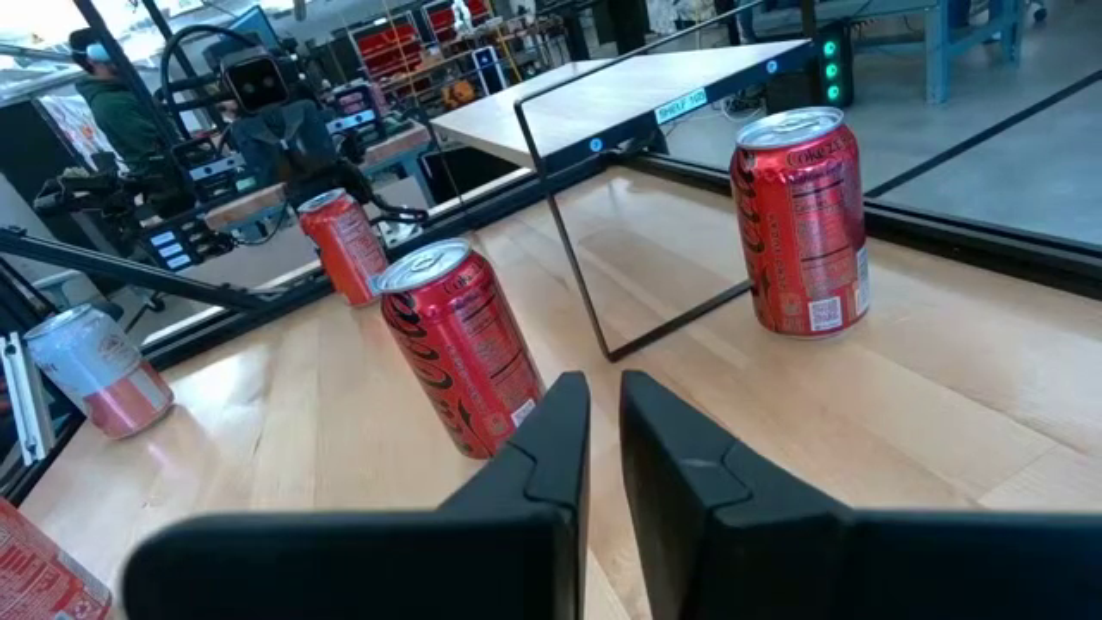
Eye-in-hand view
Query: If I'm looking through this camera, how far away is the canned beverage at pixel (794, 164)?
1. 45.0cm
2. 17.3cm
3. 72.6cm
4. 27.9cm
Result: 4
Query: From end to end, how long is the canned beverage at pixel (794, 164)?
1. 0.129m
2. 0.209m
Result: 1
